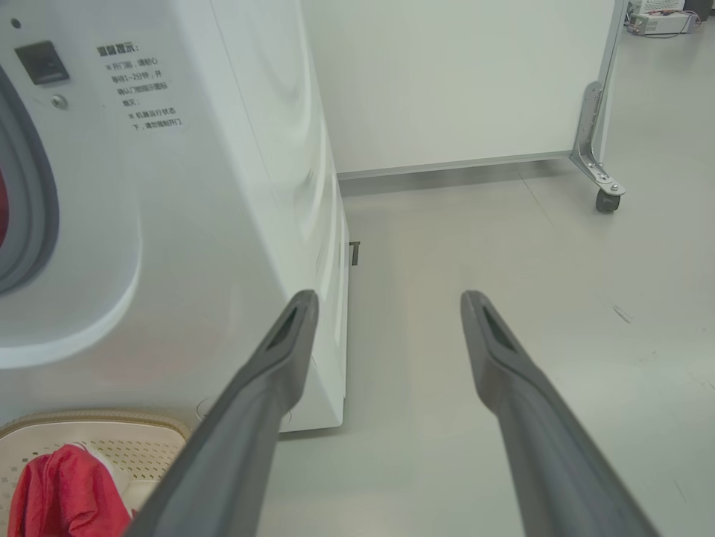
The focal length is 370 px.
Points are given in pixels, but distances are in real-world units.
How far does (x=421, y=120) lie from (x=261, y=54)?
545mm

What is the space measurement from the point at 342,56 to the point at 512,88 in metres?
0.35

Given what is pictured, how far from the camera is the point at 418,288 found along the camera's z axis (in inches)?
26.66

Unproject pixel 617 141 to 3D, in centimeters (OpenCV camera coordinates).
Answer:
(73.5, -36.2, 102.1)

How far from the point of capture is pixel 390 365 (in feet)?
1.82

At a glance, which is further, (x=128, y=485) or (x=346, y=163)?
(x=346, y=163)

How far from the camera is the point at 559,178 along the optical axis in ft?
2.96

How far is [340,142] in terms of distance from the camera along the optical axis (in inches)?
33.09

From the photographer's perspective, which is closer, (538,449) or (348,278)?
(538,449)

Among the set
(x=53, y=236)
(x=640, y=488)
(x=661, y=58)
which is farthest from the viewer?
(x=661, y=58)

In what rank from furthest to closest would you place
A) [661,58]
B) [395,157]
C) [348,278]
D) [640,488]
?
[661,58], [395,157], [348,278], [640,488]

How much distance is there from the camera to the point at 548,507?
0.187ft

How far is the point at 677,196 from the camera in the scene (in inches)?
30.86

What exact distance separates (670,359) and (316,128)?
620mm

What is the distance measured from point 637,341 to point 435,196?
0.54m

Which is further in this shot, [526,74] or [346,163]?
[346,163]

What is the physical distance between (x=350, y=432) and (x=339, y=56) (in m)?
0.67

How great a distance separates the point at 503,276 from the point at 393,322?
0.23 metres

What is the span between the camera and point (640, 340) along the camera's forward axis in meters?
0.52

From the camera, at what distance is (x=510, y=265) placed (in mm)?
692

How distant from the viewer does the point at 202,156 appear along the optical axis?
0.768 feet

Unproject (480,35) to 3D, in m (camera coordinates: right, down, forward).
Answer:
(0.227, -0.433, 0.697)

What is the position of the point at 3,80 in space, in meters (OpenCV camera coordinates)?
(-0.206, -0.109, 0.219)
